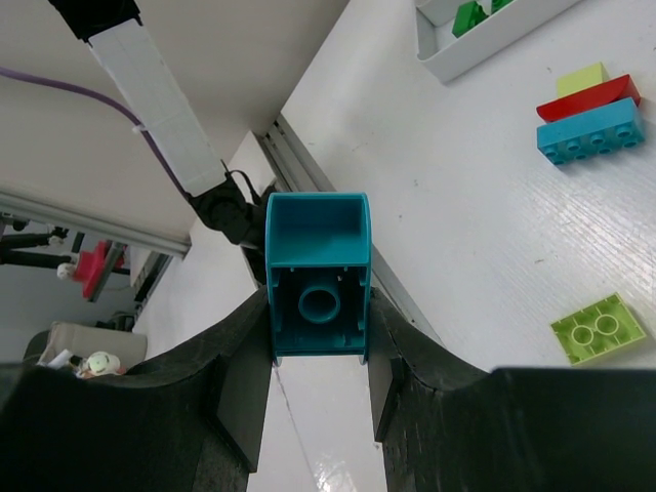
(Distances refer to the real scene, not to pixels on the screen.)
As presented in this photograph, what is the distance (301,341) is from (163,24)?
0.690 m

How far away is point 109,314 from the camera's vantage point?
104.61 inches

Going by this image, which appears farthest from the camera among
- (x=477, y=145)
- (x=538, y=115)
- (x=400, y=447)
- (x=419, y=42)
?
(x=419, y=42)

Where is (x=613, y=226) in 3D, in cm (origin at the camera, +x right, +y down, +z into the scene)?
(19.9, -1.2, 28.6)

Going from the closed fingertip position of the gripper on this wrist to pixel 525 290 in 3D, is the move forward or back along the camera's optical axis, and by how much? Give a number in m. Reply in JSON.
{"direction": "forward", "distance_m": 0.171}

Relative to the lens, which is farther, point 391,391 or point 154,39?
point 154,39

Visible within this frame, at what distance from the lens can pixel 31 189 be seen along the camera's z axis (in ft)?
2.347

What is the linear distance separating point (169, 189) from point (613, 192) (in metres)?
0.753

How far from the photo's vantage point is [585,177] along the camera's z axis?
30.9cm

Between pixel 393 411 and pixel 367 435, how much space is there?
0.352 m

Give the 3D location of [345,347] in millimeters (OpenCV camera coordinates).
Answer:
(3, 35, 136)

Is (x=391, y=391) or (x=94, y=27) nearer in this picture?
(x=391, y=391)

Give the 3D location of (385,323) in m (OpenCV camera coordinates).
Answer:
(0.013, 0.021, 0.103)

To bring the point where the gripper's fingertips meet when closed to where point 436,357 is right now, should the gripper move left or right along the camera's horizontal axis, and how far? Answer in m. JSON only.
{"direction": "right", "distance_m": 0.026}

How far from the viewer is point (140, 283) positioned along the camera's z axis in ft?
3.504

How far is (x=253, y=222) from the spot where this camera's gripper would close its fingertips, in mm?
423

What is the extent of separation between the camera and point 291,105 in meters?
0.722

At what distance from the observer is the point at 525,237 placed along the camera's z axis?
33.2 cm

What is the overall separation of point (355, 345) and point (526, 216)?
258 millimetres

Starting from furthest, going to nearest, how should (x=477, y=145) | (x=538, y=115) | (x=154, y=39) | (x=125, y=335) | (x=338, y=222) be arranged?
(x=125, y=335)
(x=154, y=39)
(x=477, y=145)
(x=538, y=115)
(x=338, y=222)

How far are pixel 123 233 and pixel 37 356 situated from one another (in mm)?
2220

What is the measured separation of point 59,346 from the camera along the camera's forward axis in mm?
781

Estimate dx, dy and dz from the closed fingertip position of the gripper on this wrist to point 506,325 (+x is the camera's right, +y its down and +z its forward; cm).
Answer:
(14.3, 4.7, 17.4)

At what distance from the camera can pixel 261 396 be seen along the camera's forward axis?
4.51 inches

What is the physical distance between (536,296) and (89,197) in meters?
0.784

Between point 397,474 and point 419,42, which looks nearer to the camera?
point 397,474

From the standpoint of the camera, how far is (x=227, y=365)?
0.078 metres
